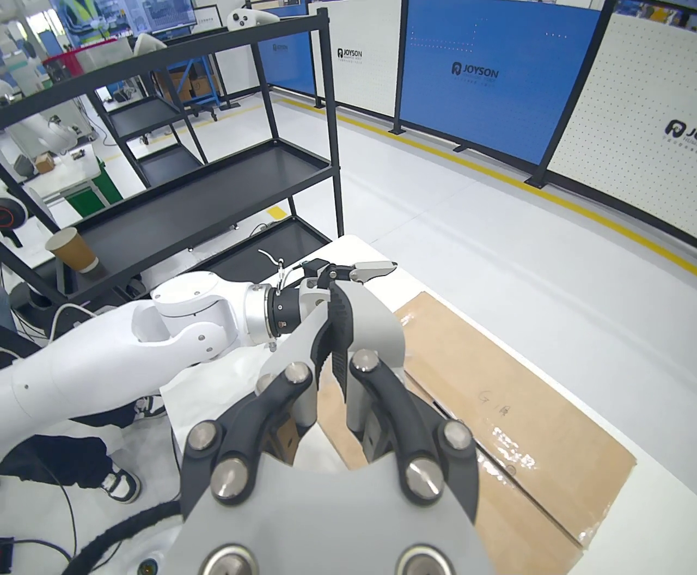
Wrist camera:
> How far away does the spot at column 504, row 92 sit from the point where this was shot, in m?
around 1.838 m
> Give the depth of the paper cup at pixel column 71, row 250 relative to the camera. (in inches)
around 21.3 in
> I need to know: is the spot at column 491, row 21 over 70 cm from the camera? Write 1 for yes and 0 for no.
1
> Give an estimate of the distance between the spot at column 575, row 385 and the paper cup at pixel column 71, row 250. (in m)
around 1.729 m
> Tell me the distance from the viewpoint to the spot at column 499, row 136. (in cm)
around 204.5 cm
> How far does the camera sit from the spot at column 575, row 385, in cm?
around 106.3 cm
